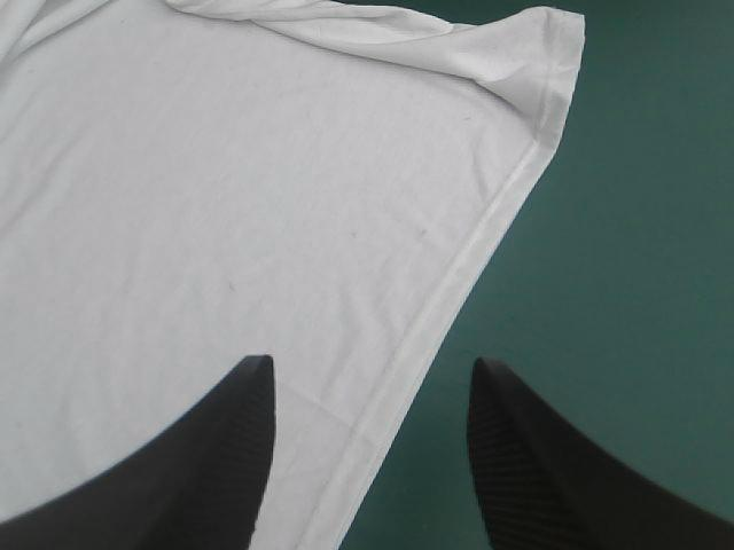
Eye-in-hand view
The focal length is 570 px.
Which has more distance from the camera: pixel (x=709, y=431) or pixel (x=195, y=144)?
(A) pixel (x=195, y=144) (B) pixel (x=709, y=431)
Answer: (A)
what depth is the hem seen at (x=459, y=287) at
(A) 38.4 cm (B) 23.5 cm
Answer: (A)
70 cm — is pixel (x=486, y=308) closer than that to the camera?
(A) Yes (B) No
Answer: (A)
How much distance separates the camera from pixel (x=309, y=150)?
(A) 41.8 cm (B) 28.6 cm (C) 61.1 cm
Answer: (A)
I want to know how far pixel (x=479, y=87) is from the camera.
(A) 42.4 cm (B) 25.9 cm (C) 15.9 cm (D) 9.7 cm
Answer: (A)
